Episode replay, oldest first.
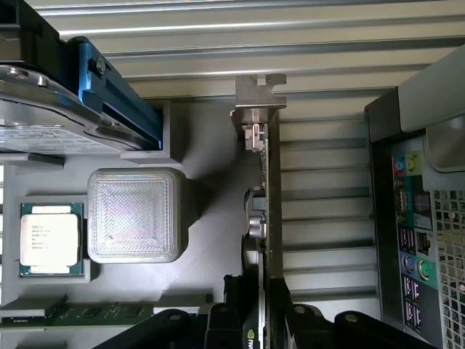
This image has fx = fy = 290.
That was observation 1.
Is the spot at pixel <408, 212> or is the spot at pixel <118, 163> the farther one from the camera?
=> The spot at pixel <118, 163>, by depth.
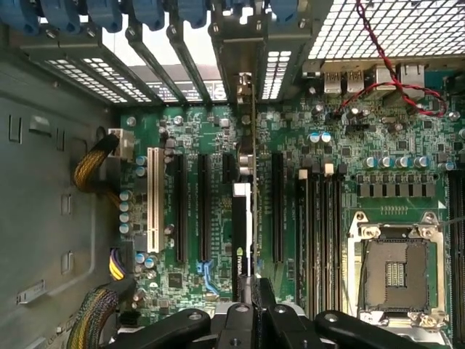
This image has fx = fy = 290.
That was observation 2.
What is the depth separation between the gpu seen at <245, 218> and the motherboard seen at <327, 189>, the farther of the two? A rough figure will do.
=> Around 7 centimeters deeper.
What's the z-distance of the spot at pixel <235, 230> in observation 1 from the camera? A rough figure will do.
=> 22 centimeters.
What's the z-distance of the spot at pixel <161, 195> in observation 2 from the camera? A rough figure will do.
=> I'd estimate 24 centimeters.
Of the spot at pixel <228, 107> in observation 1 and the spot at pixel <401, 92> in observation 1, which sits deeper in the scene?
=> Looks like the spot at pixel <228, 107> in observation 1.
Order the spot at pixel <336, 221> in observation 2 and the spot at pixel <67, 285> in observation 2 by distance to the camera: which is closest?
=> The spot at pixel <67, 285> in observation 2 is closest.
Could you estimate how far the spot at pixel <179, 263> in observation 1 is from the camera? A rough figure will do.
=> Roughly 22 centimeters from the viewpoint.
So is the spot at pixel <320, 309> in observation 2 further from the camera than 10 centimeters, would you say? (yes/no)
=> yes
